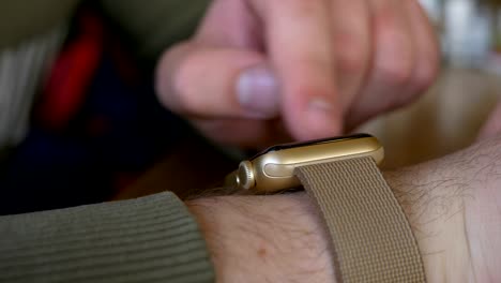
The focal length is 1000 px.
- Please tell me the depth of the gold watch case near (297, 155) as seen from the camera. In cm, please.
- 24.3 cm
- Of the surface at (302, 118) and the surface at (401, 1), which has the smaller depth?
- The surface at (302, 118)
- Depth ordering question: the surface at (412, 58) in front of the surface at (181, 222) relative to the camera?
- Nope
